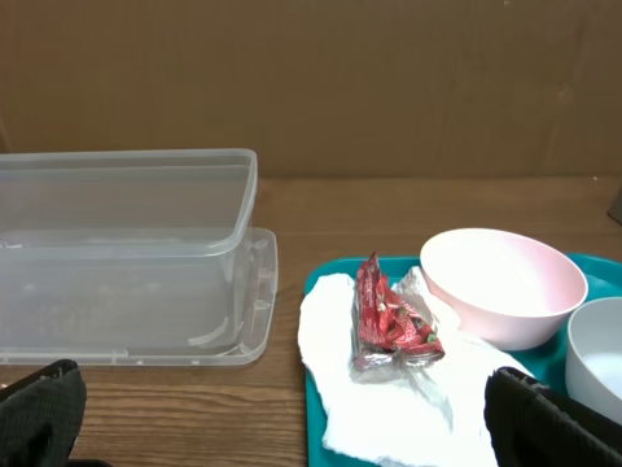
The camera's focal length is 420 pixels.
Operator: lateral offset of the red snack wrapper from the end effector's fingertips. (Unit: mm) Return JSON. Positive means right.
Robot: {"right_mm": 76}
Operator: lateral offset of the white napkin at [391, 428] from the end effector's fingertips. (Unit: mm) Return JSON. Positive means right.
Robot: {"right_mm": 62}
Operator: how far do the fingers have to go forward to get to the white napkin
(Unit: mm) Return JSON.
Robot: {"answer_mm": 103}
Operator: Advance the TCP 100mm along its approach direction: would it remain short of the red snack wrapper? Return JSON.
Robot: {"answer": true}
